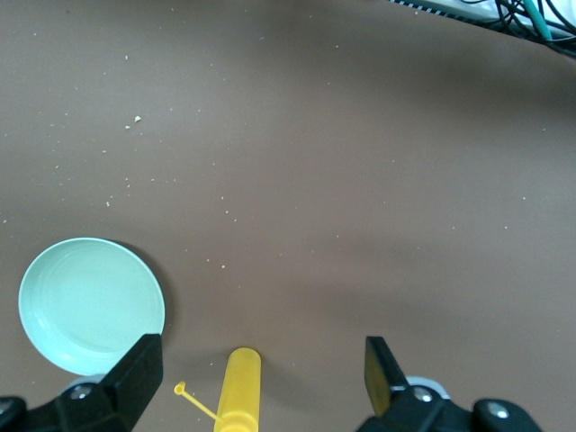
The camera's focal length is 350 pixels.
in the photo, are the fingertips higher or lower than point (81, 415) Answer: Higher.
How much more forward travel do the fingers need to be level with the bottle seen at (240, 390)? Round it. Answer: 23 centimetres.
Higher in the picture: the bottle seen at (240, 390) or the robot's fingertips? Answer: The robot's fingertips.
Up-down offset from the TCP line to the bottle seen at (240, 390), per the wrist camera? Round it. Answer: 17 centimetres down.
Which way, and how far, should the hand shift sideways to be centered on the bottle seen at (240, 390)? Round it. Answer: 5 centimetres left.
